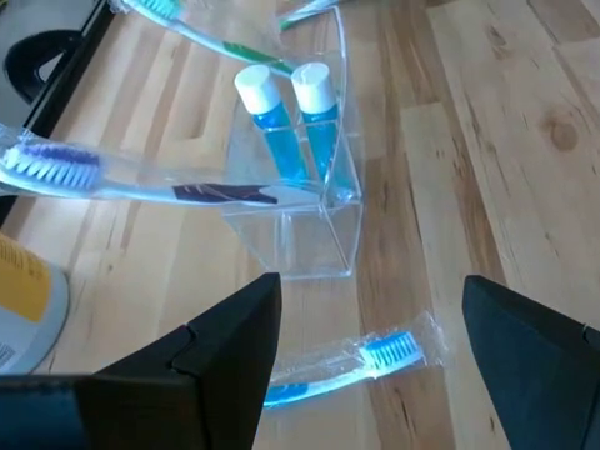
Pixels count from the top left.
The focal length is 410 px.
Query: the depth at pixel (166, 265)?
Result: From the lens, pixel (166, 265) is about 33.1 centimeters away.
Query: Quick one: depth of pixel (241, 273)?
Result: The distance between the lens and pixel (241, 273) is 30.4 centimeters.
Query: Tell which is farther away: pixel (480, 33) or pixel (473, 318).
Result: Between pixel (480, 33) and pixel (473, 318), the object deeper in the scene is pixel (480, 33).
Query: Tell me the distance from the viewpoint to pixel (399, 193).
Result: The camera is separated from pixel (399, 193) by 30.0 centimeters.
Query: camera to pixel (311, 244) distance pls
Result: Seen from the camera, pixel (311, 244) lies at a depth of 29.6 centimeters.
Query: Work out how far pixel (371, 83) is from the camera's viewpoint.
Result: From the lens, pixel (371, 83) is about 37.8 centimeters away.
